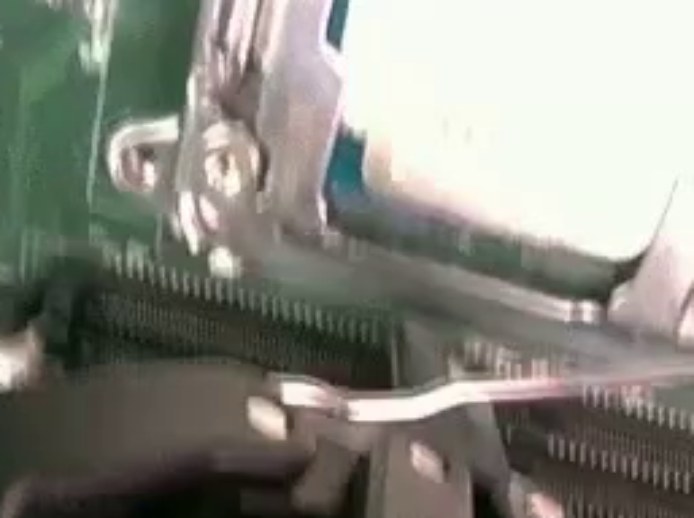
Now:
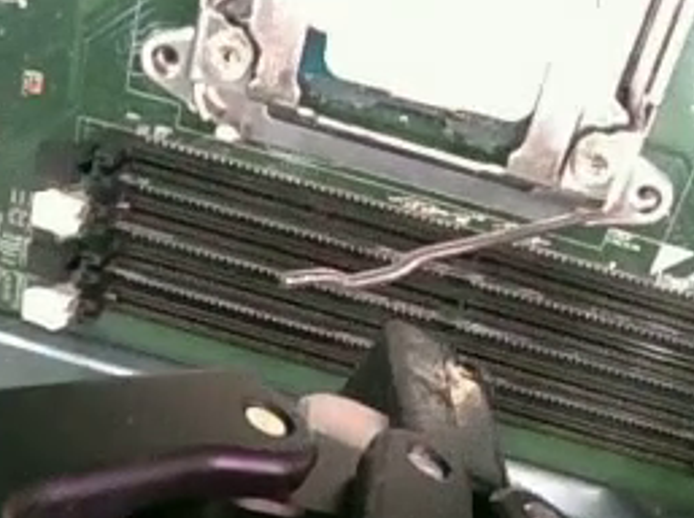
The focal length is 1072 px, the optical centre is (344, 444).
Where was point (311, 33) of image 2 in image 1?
[343, 133]
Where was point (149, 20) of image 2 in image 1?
[117, 111]
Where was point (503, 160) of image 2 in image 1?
[602, 298]
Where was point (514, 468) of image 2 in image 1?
out of view
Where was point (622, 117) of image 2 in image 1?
out of view
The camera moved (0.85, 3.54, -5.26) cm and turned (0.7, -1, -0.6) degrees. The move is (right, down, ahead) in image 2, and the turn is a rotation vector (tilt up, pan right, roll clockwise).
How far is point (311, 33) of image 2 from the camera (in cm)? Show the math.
Same point in image 1: (343, 133)
Lens distortion: small
Without the rotation = (343, 133) rotated by (-0.7, 1, 0.6) degrees = (365, 147)
Shift in y = 147 - 33 = 114 px
Pixels from centre = 147 - 444 = -297 px
Depth = (focal length × move down - pixels from centre × move ahead) / shift = (1072 × 3.54 - (-297) × (-5.26)) / 114 = (3794.88 - 1562.22) / 114 = 2232.66 / 114 = 19.6 cm
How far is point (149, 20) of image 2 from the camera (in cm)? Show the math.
Same point in image 1: (117, 111)
Lens distortion: small
Without the rotation = (117, 111) rotated by (-0.7, 1, 0.6) degrees = (141, 124)
Shift in y = 124 - 20 = 104 px
Pixels from centre = 124 - 444 = -320 px
Depth = (focal length × move down - pixels from centre × move ahead) / shift = (1072 × 3.54 - (-320) × (-5.26)) / 104 = (3794.88 - 1683.2) / 104 = 2111.68 / 104 = 20.3 cm
